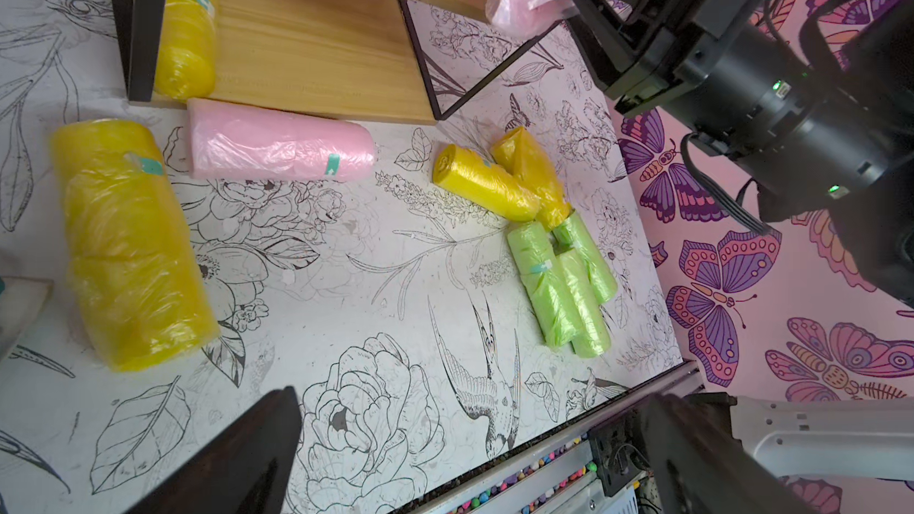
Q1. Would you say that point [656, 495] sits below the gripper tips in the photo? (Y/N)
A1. Y

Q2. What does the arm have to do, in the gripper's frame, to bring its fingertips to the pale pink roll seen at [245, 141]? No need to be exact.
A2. 17 cm left, 0 cm up, 20 cm forward

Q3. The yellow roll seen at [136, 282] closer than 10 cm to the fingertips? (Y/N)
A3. N

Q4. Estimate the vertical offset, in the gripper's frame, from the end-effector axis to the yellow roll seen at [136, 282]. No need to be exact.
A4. 4 cm down

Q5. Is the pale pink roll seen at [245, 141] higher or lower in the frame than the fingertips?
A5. higher

